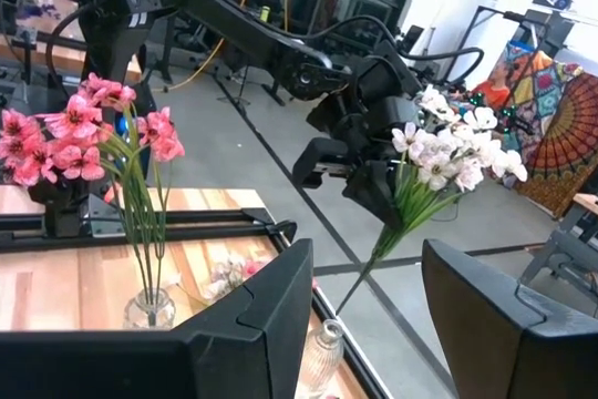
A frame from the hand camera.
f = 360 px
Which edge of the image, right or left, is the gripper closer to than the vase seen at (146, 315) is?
Right.
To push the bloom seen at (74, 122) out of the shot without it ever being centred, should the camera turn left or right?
Right.
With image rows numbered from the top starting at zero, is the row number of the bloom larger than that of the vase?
No.
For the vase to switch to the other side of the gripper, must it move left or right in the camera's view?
Right.
